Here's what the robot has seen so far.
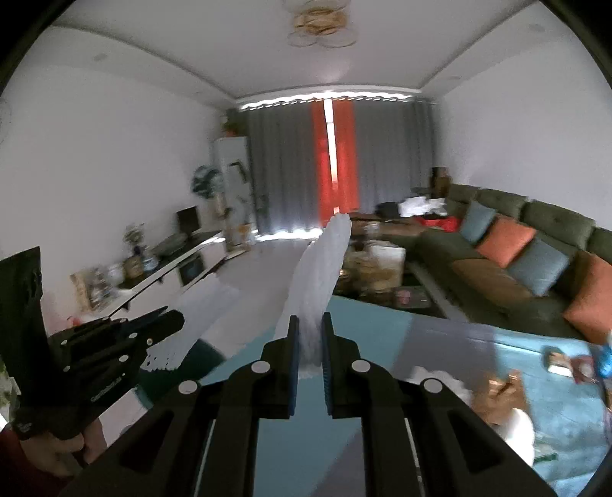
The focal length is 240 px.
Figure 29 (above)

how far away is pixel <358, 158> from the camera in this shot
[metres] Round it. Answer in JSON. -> {"value_m": 3.4}
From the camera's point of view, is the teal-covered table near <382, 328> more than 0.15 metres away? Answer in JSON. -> {"value": true}
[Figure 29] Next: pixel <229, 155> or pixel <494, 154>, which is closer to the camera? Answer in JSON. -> {"value": "pixel <494, 154>"}
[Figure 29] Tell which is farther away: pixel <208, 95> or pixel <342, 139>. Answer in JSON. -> {"value": "pixel <342, 139>"}
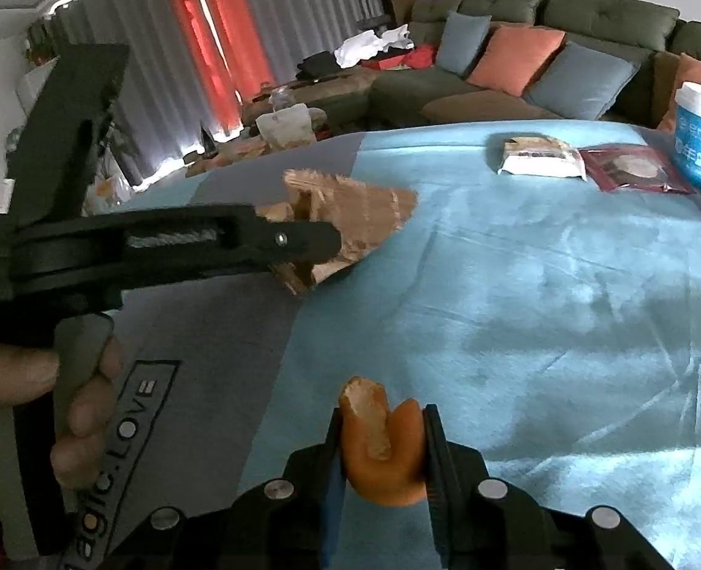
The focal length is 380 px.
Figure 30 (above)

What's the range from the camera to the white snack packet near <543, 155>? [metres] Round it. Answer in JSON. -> {"value_m": 0.2}
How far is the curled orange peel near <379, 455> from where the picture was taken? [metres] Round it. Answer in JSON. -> {"value_m": 0.1}
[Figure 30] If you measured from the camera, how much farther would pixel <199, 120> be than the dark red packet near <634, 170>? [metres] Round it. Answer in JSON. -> {"value_m": 3.1}
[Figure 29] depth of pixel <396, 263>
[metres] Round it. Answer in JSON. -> {"value_m": 1.1}
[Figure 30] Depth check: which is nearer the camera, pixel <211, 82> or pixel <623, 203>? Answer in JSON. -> {"value": "pixel <623, 203>"}
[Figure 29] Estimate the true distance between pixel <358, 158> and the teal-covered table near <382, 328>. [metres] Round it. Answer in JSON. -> {"value_m": 3.6}
